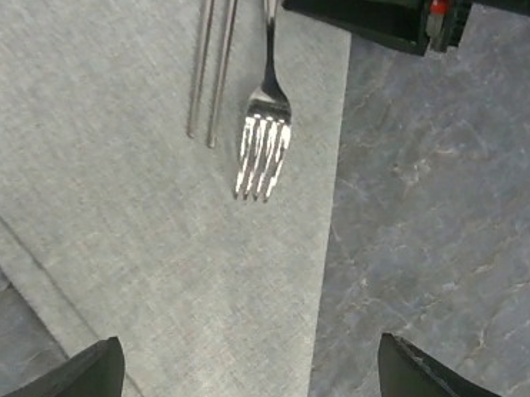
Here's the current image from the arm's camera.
My fingers vs the cloth seen at (23, 64): how far apart, left to right?
A: 111 mm left B: 111 mm right
A
depth of the cloth seen at (23, 64)
A: 398 mm B: 187 mm C: 273 mm
C
